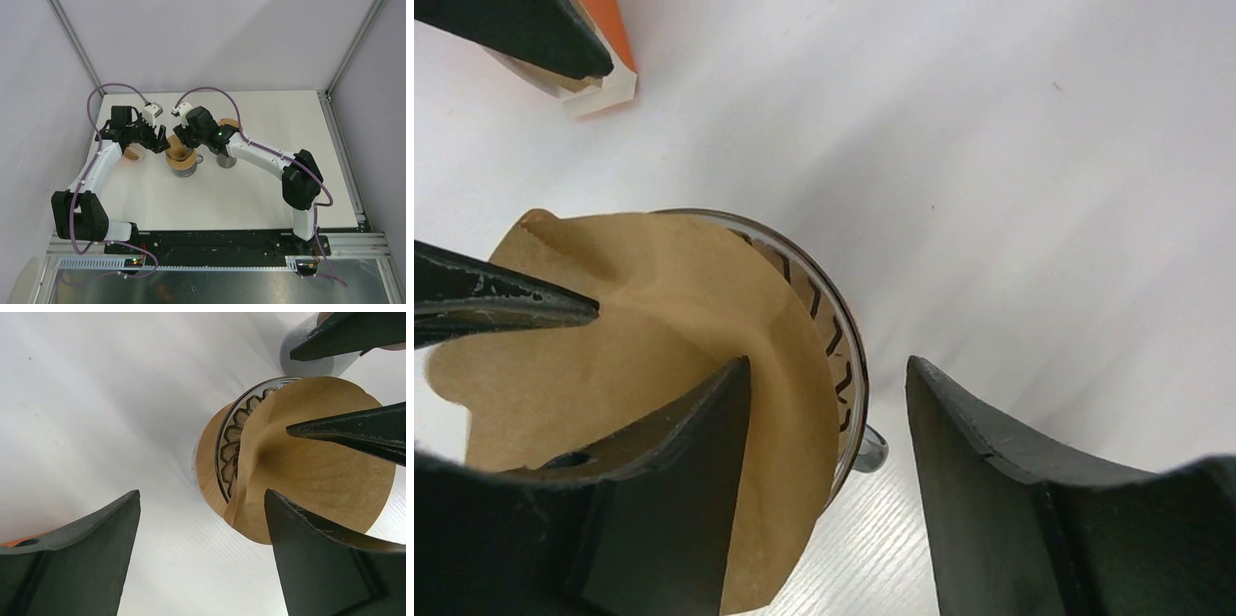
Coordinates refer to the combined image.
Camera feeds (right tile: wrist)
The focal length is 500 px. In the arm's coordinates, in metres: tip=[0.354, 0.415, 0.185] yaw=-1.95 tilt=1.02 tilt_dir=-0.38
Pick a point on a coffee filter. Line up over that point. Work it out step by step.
Coffee filter: pixel (658, 322)
Where the gripper would land: (826, 368)
Offset right in the image: about -0.050 m
Offset up in the image: about 0.014 m
Image right, in the arm's axes = (cos(yaw), sin(yaw)) = (cos(-1.95), sin(-1.95)) = (-0.370, -0.929)
Image up, in the arm's axes = (-sin(yaw), cos(yaw)) = (0.929, -0.370)
Move = offset right * image right + offset up * image up = -0.050 * (-0.370, -0.929) + 0.014 * (0.929, -0.370) = (0.032, 0.041) m
New position = tip + move = (0.354, 0.415) + (0.032, 0.041) = (0.386, 0.456) m
Length of the move = sqrt(0.032^2 + 0.041^2) = 0.052 m
Lined up to begin with (within 0.02 m)? 0.052 >= 0.02, so no
